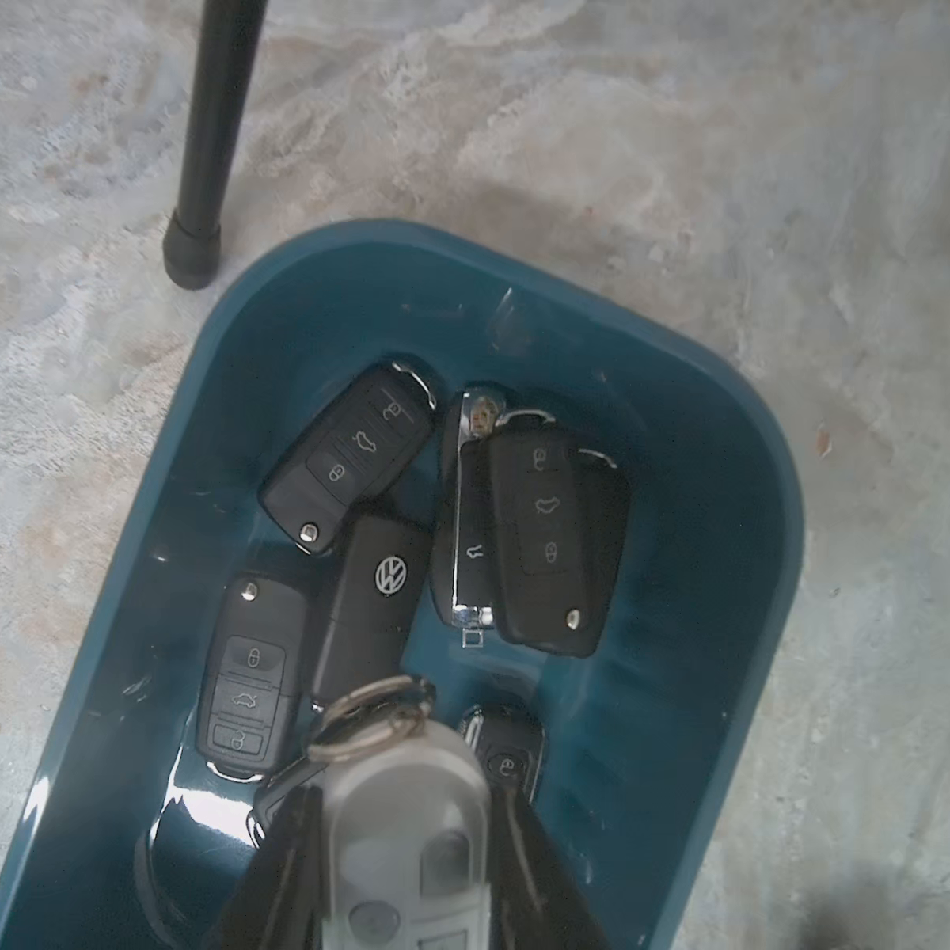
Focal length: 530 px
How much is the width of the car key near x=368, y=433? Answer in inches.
1.3 in
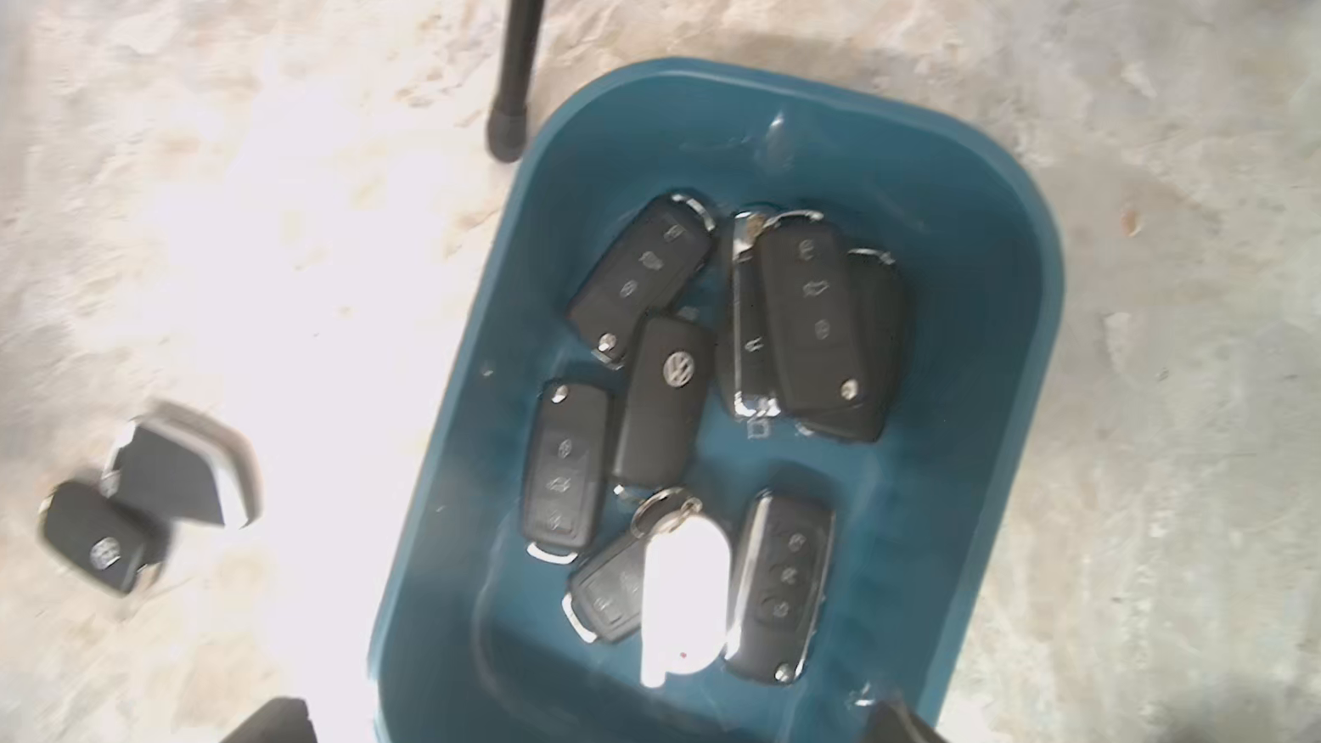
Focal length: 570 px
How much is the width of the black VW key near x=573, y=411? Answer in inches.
1.2 in
